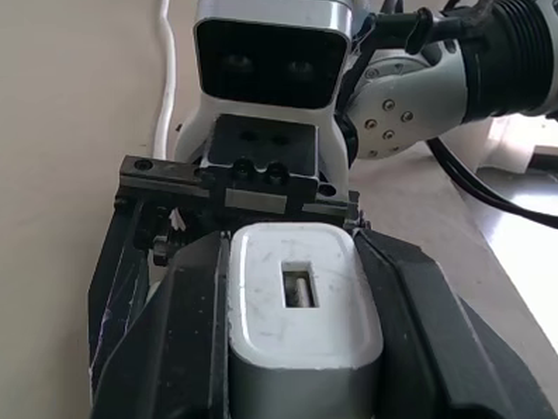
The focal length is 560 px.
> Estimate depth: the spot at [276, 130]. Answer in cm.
17.4 centimeters
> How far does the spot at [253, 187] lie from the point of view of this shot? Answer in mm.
164 millimeters
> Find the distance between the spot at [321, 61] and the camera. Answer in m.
0.149 meters
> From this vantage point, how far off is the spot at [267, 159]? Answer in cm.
16.4 centimeters
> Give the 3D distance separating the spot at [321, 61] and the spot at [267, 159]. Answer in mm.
33 millimeters
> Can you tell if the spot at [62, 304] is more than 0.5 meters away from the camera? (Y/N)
N
